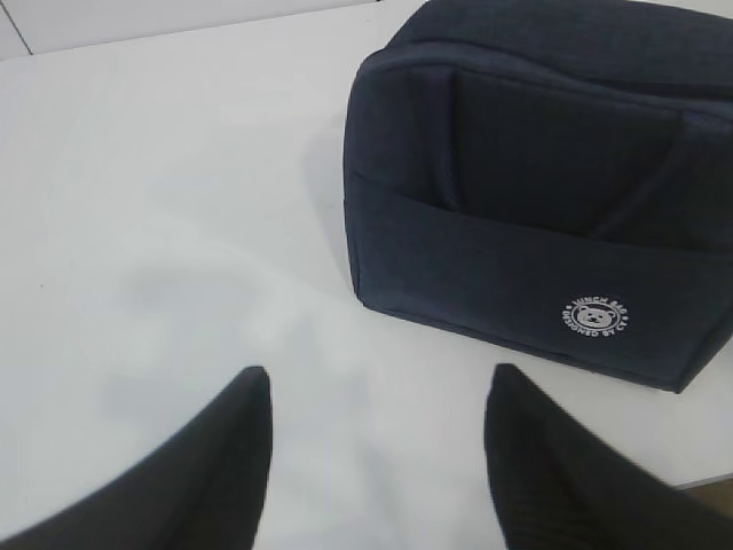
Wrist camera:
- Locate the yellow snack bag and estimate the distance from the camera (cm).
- No yellow snack bag in view, so I can't say.
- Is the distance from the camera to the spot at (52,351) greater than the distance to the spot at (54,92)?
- No.
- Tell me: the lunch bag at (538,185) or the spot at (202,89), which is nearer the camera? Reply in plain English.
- The lunch bag at (538,185) is closer.
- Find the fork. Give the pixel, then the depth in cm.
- This photo doesn't show any fork.
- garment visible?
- No.
